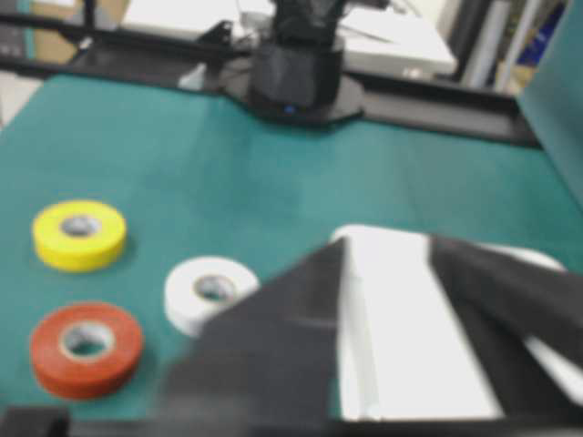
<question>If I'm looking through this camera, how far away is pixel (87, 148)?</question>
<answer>~0.662 metres</answer>
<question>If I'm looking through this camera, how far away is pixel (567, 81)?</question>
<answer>~0.839 metres</answer>
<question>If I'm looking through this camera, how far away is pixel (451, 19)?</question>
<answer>~2.867 metres</answer>
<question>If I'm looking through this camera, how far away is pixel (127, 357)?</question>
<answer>~0.411 metres</answer>
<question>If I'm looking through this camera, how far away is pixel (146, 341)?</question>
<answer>~0.449 metres</answer>
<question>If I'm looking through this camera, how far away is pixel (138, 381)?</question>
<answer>~0.419 metres</answer>
